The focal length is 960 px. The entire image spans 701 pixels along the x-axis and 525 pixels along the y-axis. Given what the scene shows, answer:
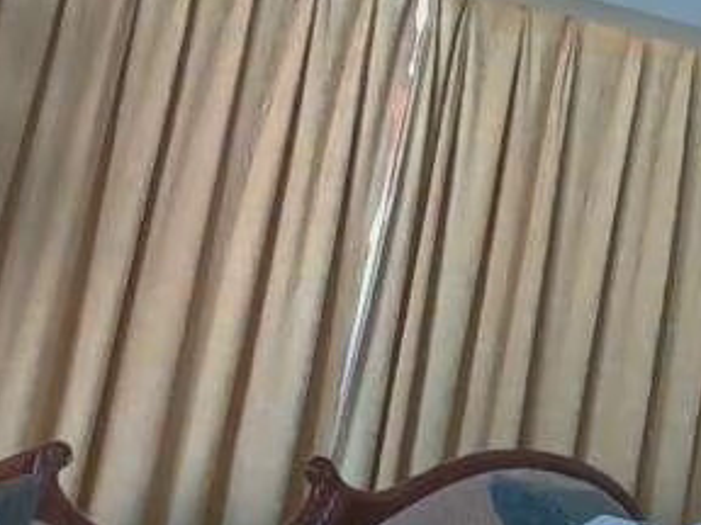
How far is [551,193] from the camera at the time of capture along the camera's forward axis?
2.897 m

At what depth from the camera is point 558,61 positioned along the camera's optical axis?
295.6 centimetres

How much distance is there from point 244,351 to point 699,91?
159.8cm

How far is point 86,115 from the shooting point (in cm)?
255.5

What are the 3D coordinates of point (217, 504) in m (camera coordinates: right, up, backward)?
(-0.357, -0.649, -2.541)

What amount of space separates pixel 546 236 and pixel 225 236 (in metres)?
0.939

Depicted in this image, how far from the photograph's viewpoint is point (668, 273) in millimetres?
2962

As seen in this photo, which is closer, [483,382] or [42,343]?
[42,343]

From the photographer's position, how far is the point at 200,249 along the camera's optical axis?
2.590m

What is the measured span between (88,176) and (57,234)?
0.182 meters

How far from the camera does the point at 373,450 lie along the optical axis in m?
2.647

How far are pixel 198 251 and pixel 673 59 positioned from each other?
5.135 ft

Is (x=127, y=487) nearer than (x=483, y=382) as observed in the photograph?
Yes

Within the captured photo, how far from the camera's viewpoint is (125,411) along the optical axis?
2478 millimetres

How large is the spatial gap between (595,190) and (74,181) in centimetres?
150.7

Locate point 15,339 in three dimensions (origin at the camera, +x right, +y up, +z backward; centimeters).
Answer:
(-88.3, -20.2, -244.2)

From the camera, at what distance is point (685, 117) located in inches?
119.46

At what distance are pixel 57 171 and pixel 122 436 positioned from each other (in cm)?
73.3

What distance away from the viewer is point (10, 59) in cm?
251.6

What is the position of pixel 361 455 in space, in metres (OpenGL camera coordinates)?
(0.023, -0.523, -2.617)
